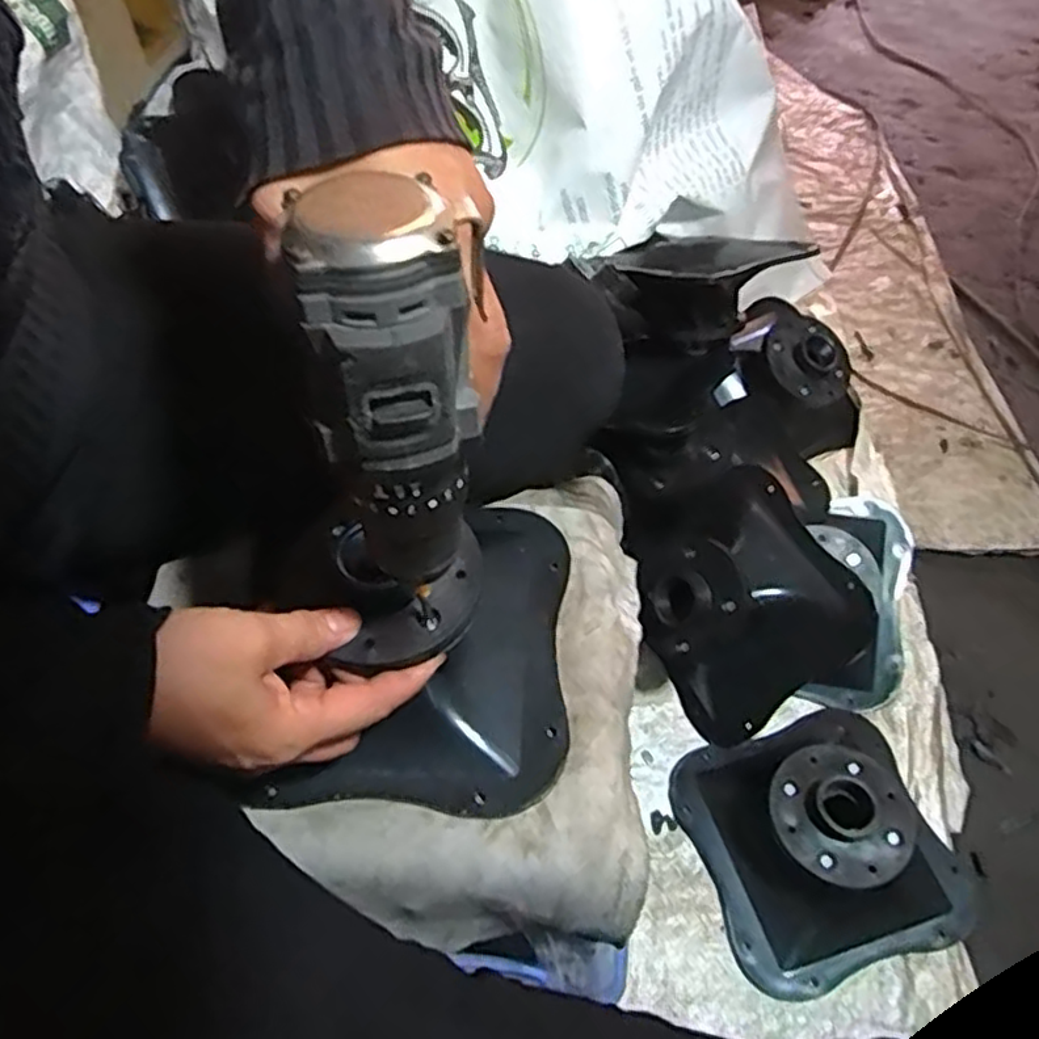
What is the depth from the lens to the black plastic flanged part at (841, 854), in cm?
59.4
